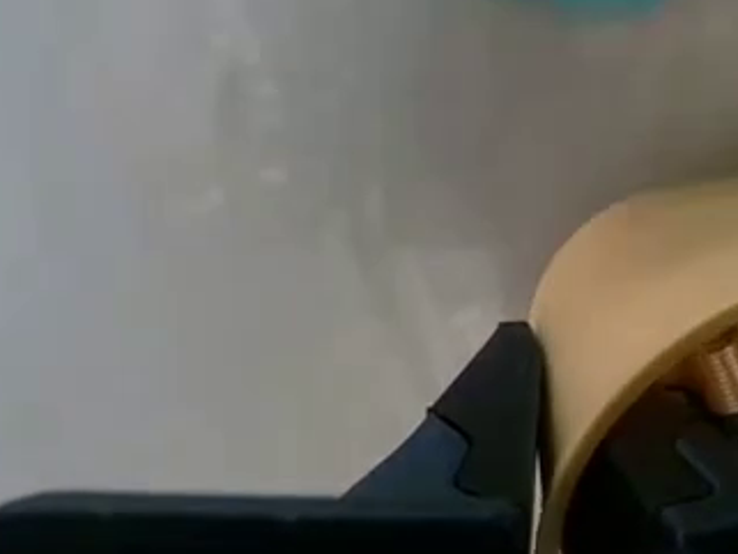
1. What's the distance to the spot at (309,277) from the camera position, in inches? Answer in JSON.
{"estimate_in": 5.5}
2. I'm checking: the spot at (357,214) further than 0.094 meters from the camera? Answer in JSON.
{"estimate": true}
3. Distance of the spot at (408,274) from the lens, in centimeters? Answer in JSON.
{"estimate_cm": 13.8}
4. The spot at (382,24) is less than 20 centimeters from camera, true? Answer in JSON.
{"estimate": true}
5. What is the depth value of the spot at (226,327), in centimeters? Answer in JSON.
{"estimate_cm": 14.6}
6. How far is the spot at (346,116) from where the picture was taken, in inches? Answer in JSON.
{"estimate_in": 5.1}
